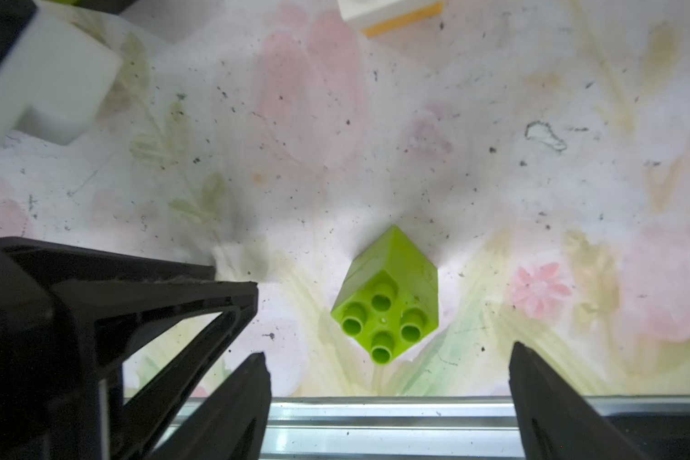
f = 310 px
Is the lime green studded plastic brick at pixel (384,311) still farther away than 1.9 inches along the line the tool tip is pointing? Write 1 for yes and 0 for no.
0
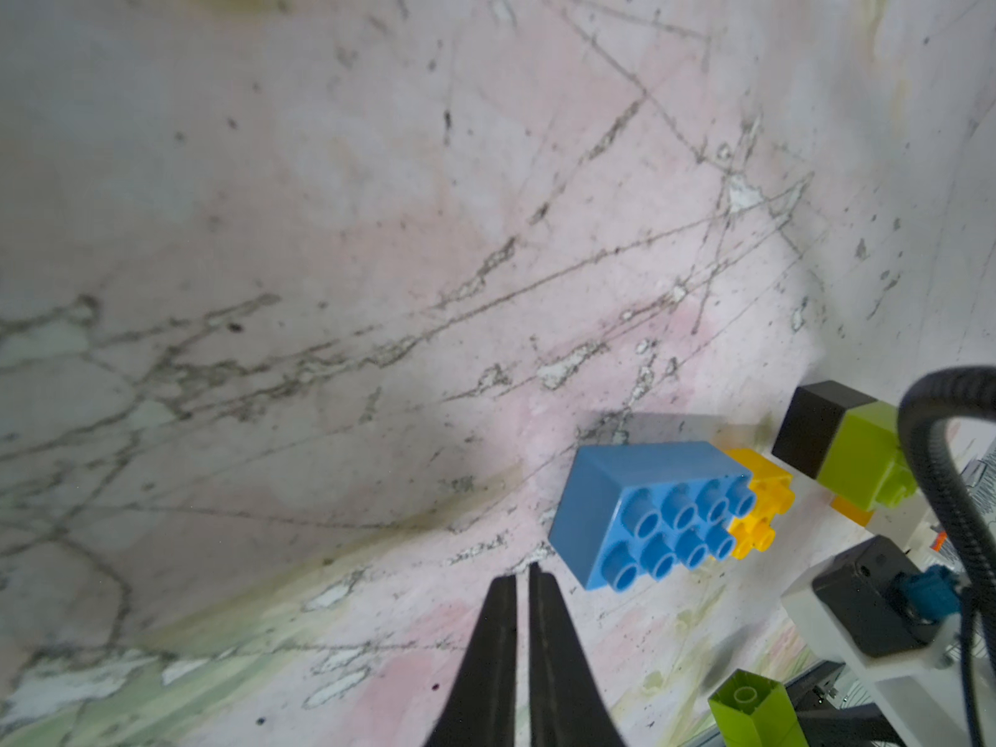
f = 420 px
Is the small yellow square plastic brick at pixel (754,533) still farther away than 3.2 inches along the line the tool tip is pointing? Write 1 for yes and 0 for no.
0
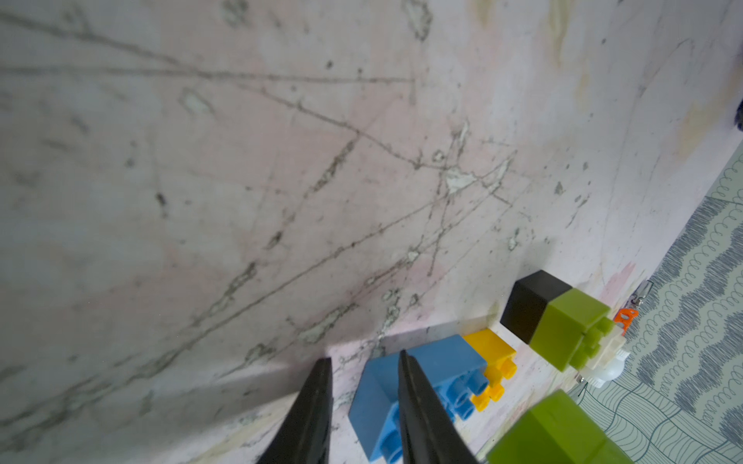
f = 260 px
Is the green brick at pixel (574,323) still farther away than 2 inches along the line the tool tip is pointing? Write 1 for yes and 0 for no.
0
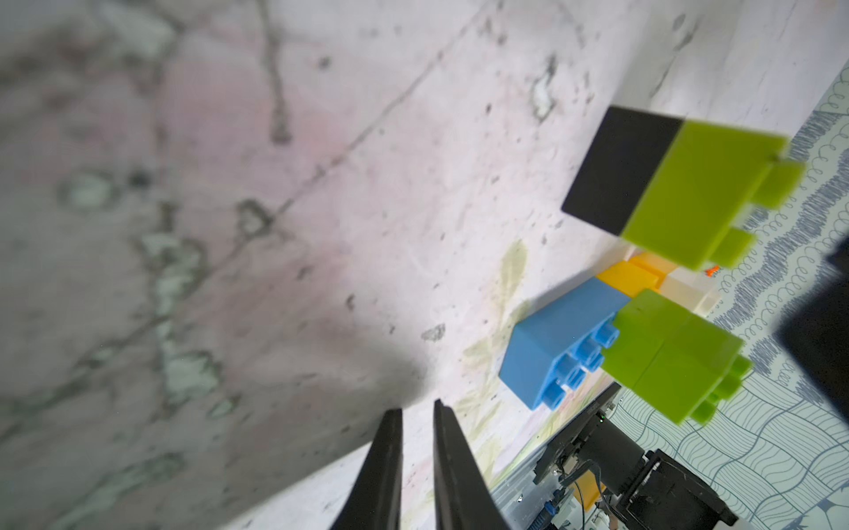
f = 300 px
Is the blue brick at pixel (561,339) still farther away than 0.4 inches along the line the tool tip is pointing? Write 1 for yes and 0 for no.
1
